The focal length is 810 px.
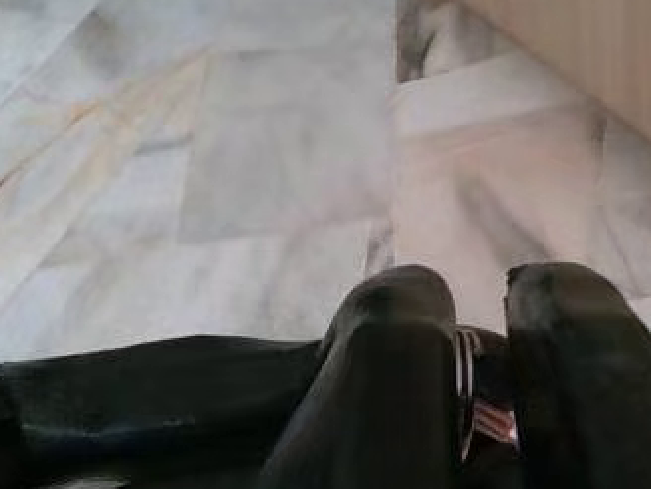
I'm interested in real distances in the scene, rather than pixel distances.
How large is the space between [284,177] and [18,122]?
1.748ft

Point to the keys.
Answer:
[483, 408]

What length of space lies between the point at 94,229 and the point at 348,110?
40.9 cm

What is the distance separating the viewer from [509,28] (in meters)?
1.027

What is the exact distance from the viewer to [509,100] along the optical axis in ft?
3.558

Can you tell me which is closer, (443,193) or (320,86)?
(443,193)

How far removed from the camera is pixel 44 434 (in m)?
0.123

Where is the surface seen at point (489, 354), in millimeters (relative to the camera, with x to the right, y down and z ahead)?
(20, 13, 93)

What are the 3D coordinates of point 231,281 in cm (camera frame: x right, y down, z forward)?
(-12.2, 4.8, 108.3)

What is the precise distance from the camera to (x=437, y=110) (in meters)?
1.115

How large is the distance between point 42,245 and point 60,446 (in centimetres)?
117.7

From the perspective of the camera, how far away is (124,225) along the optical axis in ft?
3.949

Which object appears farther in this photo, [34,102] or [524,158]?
[34,102]

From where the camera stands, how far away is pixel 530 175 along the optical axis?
1.008 metres

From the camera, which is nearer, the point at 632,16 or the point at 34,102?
the point at 632,16

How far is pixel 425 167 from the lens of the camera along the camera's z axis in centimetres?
106.9

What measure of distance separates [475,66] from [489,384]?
109.7 centimetres

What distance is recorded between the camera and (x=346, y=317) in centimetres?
8.4
